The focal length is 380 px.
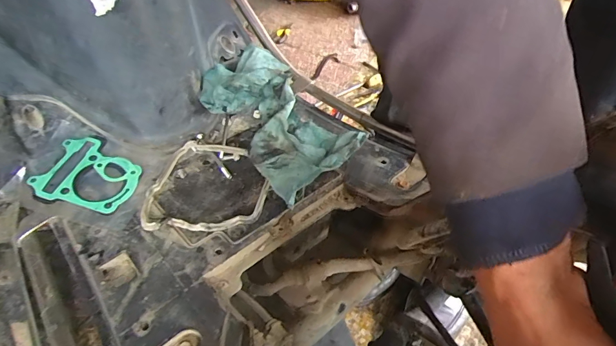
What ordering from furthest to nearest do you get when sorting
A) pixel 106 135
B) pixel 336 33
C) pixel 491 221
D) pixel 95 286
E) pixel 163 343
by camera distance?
pixel 336 33
pixel 106 135
pixel 95 286
pixel 163 343
pixel 491 221

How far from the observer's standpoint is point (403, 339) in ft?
1.398

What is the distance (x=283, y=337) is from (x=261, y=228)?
0.112 m

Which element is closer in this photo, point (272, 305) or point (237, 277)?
point (237, 277)

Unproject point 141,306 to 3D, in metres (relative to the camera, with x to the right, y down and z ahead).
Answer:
(-0.153, 0.123, 0.350)

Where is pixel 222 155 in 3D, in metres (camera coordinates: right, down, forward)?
(-0.113, -0.024, 0.507)

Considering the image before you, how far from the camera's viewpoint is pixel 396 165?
1.557 feet

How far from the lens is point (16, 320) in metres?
0.439

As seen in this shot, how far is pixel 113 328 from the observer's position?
335 mm

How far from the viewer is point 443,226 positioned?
336 millimetres

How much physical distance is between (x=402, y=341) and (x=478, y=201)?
0.946ft

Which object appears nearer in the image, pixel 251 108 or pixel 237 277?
pixel 237 277

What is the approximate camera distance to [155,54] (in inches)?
19.00

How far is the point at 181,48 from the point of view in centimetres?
51.3

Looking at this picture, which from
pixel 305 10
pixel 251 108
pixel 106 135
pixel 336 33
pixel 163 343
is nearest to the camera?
pixel 163 343

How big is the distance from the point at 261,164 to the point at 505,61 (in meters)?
0.321

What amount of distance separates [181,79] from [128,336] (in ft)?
1.084

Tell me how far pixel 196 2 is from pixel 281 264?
0.426 m

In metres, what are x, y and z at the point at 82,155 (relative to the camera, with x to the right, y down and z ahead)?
(-0.284, -0.022, 0.482)

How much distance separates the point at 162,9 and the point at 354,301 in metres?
0.426

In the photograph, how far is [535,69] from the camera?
18.8cm

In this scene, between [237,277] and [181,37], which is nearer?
[237,277]

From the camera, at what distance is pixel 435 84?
199 mm
